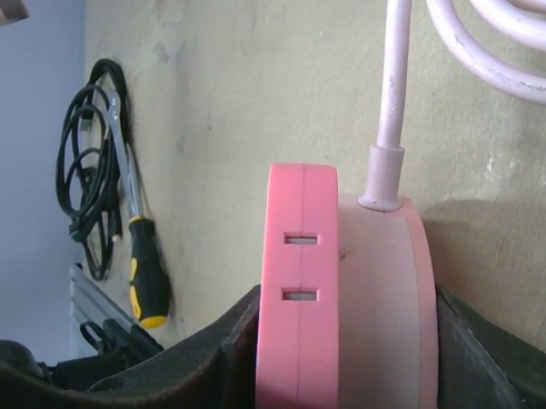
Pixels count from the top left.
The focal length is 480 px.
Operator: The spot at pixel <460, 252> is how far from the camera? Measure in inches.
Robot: Somewhere near 6.8 inches.
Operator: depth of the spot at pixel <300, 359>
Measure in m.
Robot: It's 0.095 meters away.
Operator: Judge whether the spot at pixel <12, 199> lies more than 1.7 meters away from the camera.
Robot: no
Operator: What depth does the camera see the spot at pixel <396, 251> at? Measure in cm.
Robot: About 12.0 centimeters from the camera.
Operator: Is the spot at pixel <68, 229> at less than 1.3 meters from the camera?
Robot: yes
